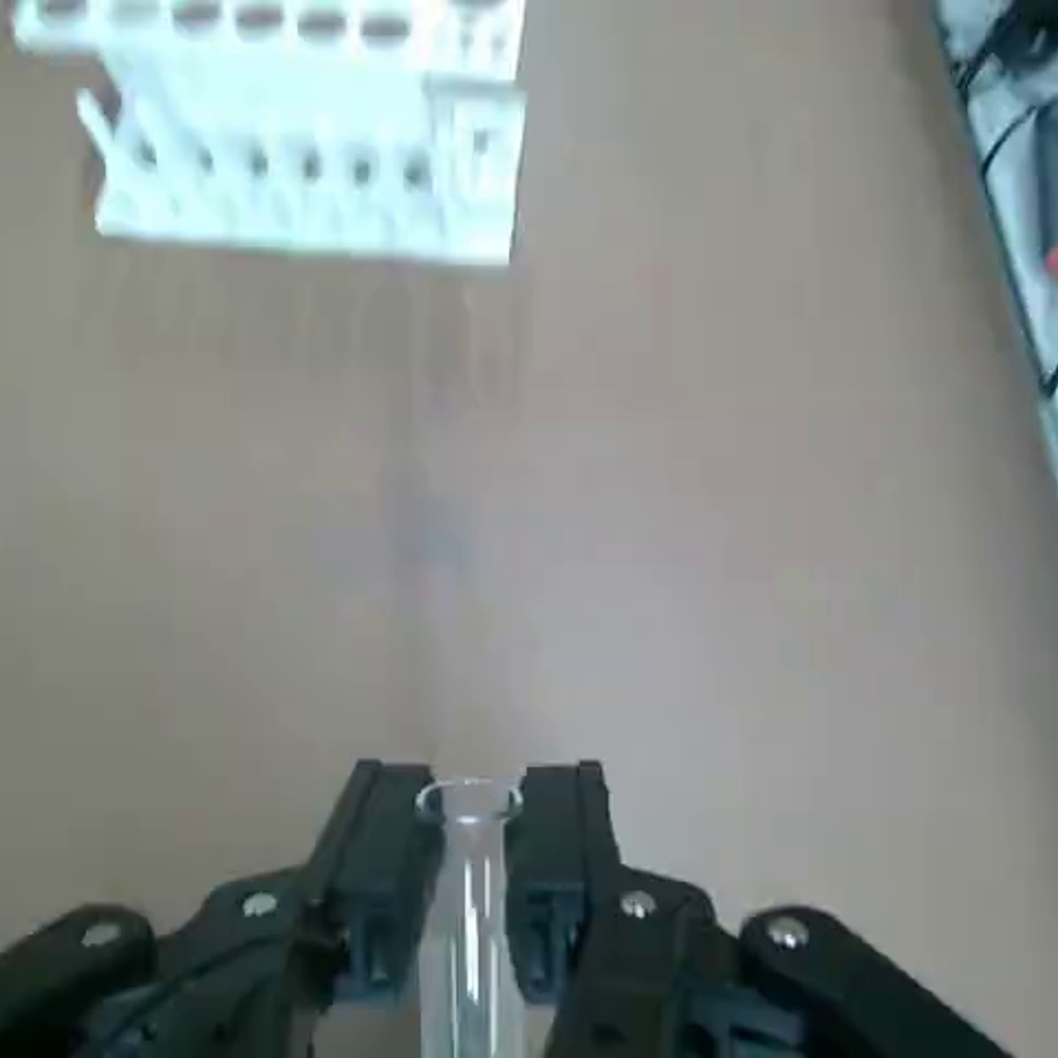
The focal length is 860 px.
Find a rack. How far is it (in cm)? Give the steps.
Pixel: (298, 122)
Edge pixels: (89, 133), (523, 133)
Apparent size = 523 − 89 = 434 px
Physical size ≈ 23.3 cm
Depth = focal length × physical size ÷ apparent size = 860 × 23.3 ÷ 434 = 46.2 cm
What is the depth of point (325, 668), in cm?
38.0
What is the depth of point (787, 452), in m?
0.415
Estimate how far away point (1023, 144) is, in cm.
46.4
